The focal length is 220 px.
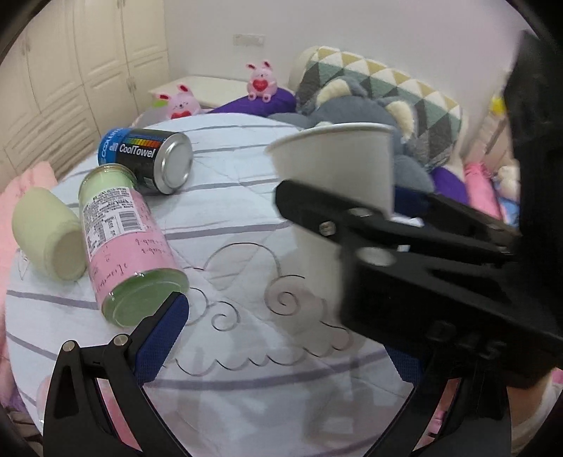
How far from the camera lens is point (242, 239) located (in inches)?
7.21

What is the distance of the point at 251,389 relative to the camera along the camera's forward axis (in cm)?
11.5

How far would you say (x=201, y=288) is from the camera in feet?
0.511

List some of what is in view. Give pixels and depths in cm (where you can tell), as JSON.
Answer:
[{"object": "black CoolTowel can", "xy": [151, 160], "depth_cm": 16.7}, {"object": "striped quilt", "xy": [246, 225], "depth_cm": 19.2}, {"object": "pale green cup", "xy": [48, 232]}]

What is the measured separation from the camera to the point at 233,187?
0.718 feet

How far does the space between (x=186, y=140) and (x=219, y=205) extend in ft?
0.258

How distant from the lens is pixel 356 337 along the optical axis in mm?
139

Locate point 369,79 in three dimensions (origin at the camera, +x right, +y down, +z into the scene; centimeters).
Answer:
(35.0, -57.4, 61.6)

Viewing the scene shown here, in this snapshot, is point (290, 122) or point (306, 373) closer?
point (306, 373)

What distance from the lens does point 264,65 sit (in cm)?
61.7

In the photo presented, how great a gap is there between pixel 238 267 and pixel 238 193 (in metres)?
0.081

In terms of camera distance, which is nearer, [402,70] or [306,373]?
[306,373]

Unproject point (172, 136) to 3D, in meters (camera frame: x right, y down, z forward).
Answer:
(-0.100, -0.090, 0.177)

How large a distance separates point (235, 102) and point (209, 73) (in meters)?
0.938

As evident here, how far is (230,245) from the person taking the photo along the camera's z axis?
0.179 metres

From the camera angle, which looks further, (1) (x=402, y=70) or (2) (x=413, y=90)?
(1) (x=402, y=70)

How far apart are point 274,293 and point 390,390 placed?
12.0 cm

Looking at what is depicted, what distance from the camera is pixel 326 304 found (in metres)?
0.154
